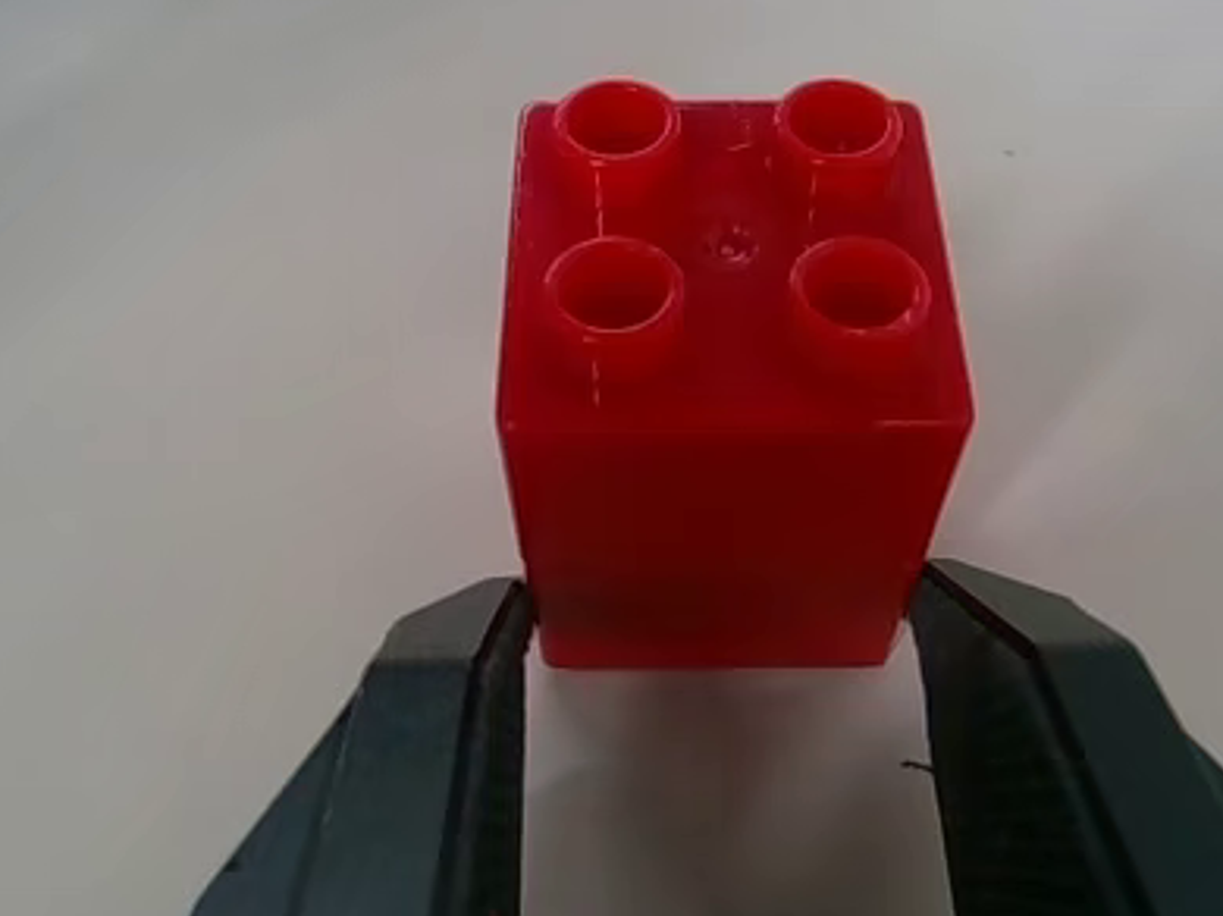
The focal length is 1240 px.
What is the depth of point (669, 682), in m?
0.114
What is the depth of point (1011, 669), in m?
0.076
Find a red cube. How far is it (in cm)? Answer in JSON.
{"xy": [735, 412], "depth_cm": 7.9}
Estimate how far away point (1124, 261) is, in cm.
14.4
